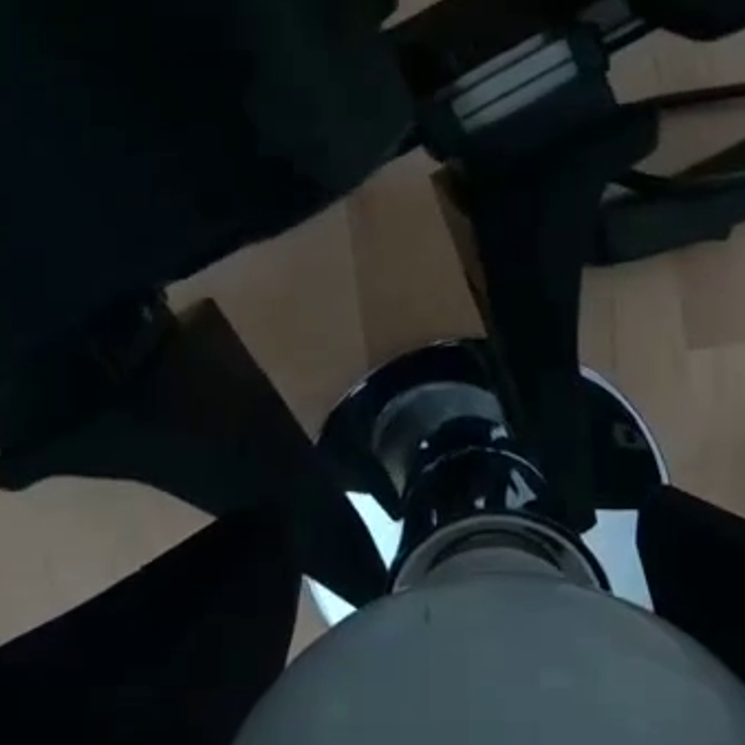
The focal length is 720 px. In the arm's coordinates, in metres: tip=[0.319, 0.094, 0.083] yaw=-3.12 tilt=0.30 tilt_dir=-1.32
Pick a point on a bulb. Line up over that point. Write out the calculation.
Bulb: pixel (510, 686)
Where the gripper would land: (470, 501)
Error right in the image ≈ 0.002 m
Error up in the image ≈ -0.001 m
Image right, in the arm's axes = (cos(yaw), sin(yaw)) = (cos(-3.12), sin(-3.12)) = (-1.000, -0.022)
Image up, in the arm's axes = (-sin(yaw), cos(yaw)) = (0.022, -1.000)
Move = error right × image right + error up × image up = 0.002 × (-1.000, -0.022) + (-0.001) × (0.022, -1.000) = (-0.002, 0.001) m
New position = tip + move = (0.319, 0.094) + (-0.002, 0.001) = (0.317, 0.095) m
Length of the move = √((-0.002)² + 0.001²) = 0.002 m
Lined up before moving (within 0.02 m)? 0.002 < 0.02, so yes
